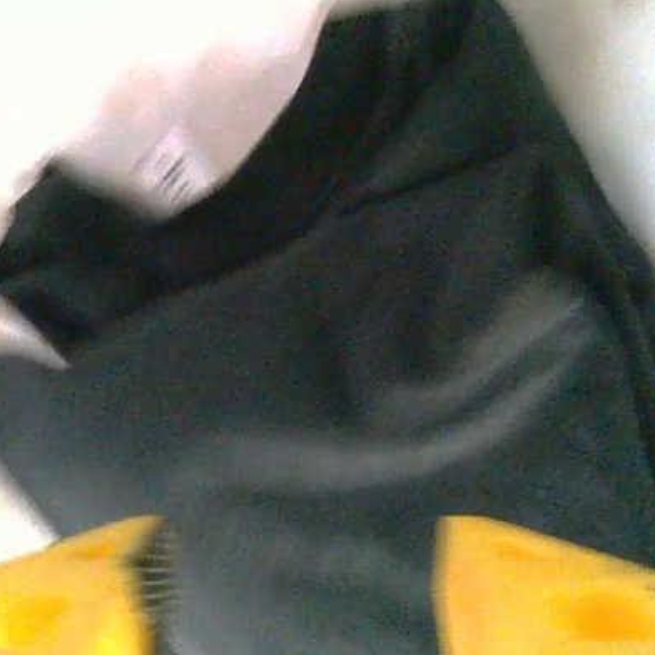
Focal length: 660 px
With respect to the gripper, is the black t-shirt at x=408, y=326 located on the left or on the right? right
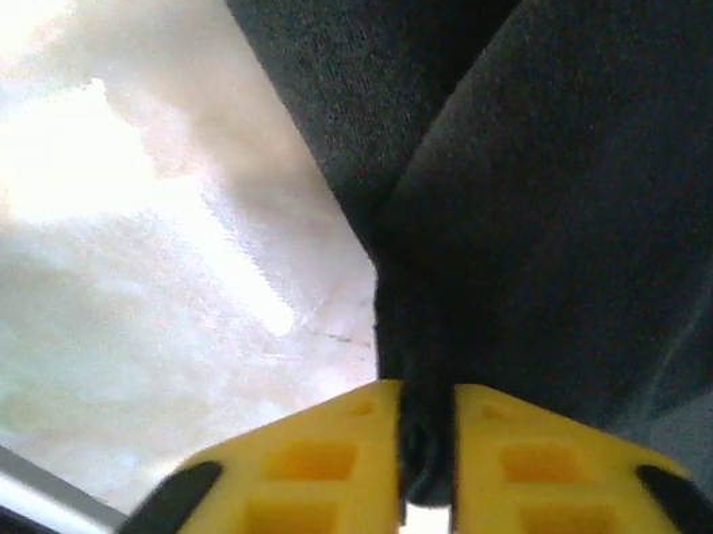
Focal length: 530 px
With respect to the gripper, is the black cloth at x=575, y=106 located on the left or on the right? right
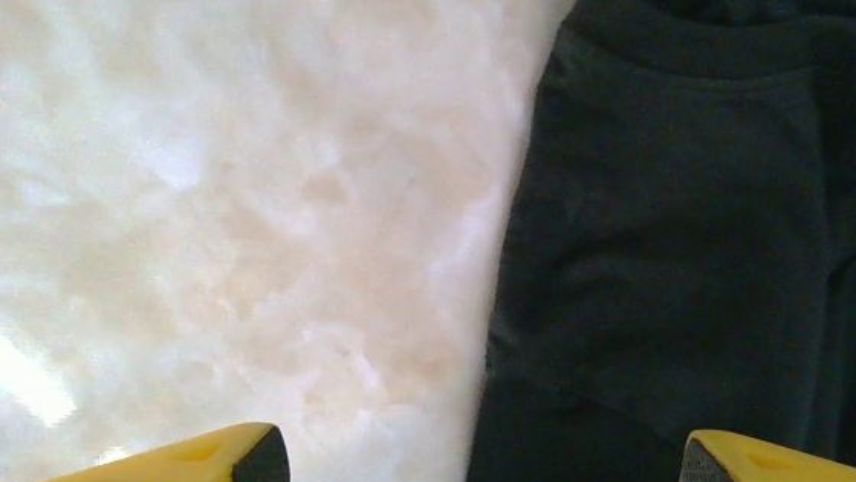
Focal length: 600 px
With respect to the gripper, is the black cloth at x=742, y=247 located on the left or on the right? right
